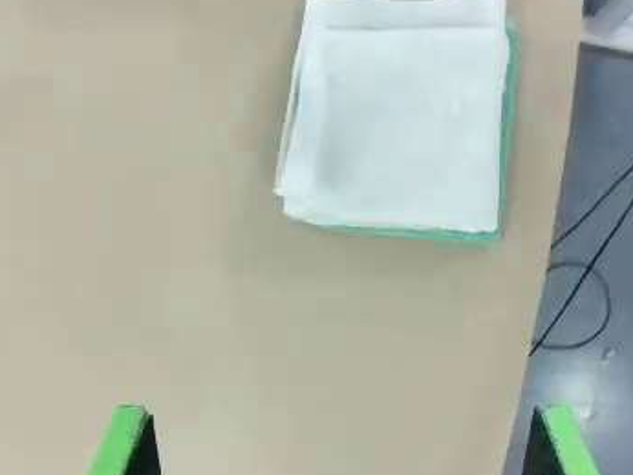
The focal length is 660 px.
(1) The spot at (584, 88) and the spot at (282, 207): which is further from the camera?
Solution: the spot at (584, 88)
(2) Camera distance of the spot at (11, 324), in cm? A rough figure will do.
Solution: 61 cm
(3) From this vantage point, how far off is the spot at (566, 232), in cm? A rough figure will do.
Solution: 139 cm
(4) dist the spot at (165, 172) to the spot at (584, 88), in cm? A rough figure will do.
Solution: 111 cm
(5) How far is the spot at (24, 322) away from the spot at (500, 313), in cm? A rough figure will do.
Solution: 45 cm
(6) Kindly provide the distance between the spot at (282, 207) and the spot at (566, 232). Report lengths in cm. A rough figure will do.
Solution: 101 cm
